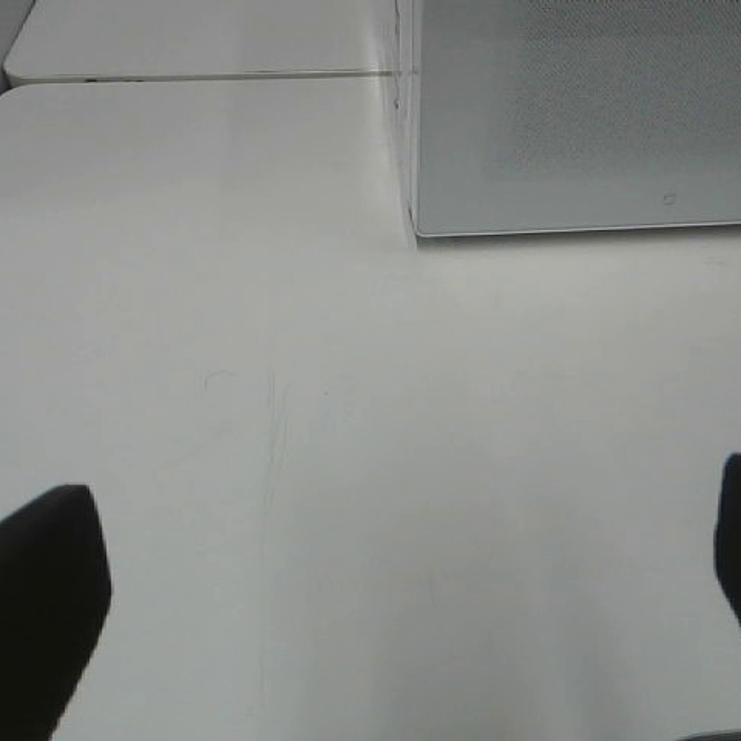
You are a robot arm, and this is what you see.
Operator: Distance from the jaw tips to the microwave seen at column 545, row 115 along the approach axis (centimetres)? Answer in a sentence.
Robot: Moving straight along its axis, the tool tip reaches the level of the microwave seen at column 545, row 115 after 38.7 centimetres.
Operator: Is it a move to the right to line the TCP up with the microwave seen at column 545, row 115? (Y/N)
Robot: Y
